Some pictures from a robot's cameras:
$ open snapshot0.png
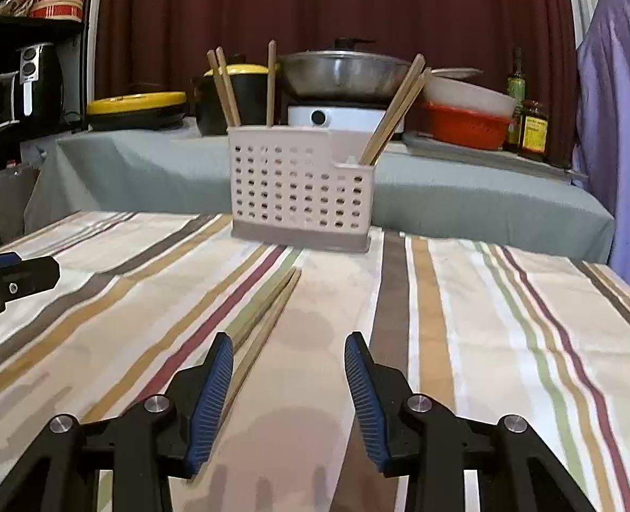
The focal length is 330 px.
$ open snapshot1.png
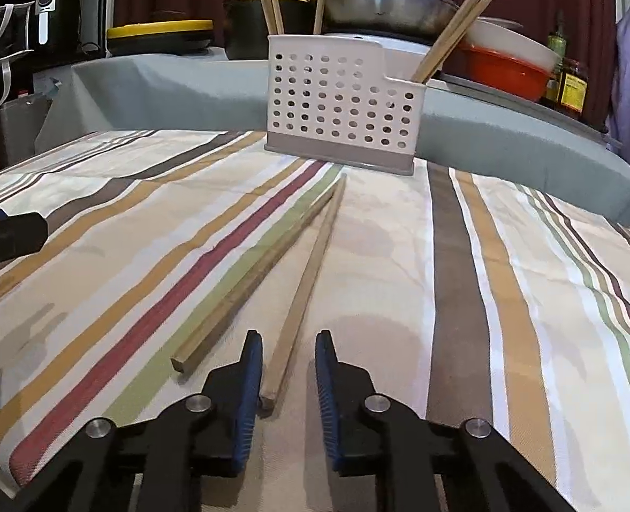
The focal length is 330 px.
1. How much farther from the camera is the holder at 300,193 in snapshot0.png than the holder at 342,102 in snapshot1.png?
5.4 cm
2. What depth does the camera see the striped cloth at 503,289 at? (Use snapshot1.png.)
18.5 cm
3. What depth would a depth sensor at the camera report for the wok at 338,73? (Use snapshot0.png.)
53.1 cm
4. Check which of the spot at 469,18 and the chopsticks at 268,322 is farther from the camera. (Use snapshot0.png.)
The spot at 469,18
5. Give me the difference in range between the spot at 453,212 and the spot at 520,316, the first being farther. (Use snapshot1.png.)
11.8 cm
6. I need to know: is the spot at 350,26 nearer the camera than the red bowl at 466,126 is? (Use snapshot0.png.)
Nope
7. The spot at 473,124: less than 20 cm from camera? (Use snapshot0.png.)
Nope
